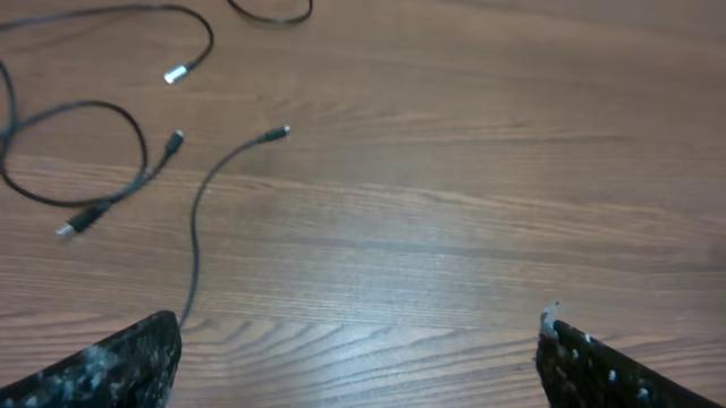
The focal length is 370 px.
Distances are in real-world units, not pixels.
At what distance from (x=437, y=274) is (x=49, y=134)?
470 millimetres

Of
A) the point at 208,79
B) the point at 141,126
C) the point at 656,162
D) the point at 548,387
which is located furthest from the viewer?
the point at 656,162

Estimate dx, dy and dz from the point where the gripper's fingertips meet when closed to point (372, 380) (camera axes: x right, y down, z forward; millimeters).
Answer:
(9, 136, 258)

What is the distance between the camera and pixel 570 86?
1.867 ft

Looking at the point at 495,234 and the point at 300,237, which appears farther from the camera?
the point at 495,234

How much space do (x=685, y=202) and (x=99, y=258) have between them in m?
0.723

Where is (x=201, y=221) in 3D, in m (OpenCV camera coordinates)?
(-0.177, 0.018, 0.398)

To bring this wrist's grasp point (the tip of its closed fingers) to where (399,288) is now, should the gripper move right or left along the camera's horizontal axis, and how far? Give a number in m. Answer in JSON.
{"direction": "right", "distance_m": 0.039}

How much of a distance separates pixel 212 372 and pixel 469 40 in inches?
22.56

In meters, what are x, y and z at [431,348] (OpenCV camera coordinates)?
(0.068, 0.146, 0.374)

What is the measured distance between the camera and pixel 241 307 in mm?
366

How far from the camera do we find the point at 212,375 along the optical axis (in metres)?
0.337

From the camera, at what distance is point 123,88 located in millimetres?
457

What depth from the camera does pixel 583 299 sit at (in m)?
0.419

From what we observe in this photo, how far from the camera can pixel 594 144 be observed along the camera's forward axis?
0.524m

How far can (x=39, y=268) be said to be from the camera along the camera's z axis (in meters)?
0.356

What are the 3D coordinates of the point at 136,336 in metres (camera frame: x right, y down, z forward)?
(-0.048, 0.028, 0.078)

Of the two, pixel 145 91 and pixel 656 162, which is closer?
pixel 145 91

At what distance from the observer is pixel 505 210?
456 millimetres

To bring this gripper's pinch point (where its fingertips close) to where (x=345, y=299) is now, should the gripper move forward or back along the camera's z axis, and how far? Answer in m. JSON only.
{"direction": "forward", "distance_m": 0.288}

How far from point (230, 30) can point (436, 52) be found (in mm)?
304

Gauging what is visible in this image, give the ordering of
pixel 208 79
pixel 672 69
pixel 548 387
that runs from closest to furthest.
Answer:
pixel 548 387 < pixel 208 79 < pixel 672 69

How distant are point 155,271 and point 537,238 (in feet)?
1.402

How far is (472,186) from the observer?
1.523 feet

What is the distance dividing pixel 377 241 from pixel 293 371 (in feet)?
0.516

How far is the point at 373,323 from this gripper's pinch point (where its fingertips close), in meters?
0.295

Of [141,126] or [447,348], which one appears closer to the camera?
[447,348]
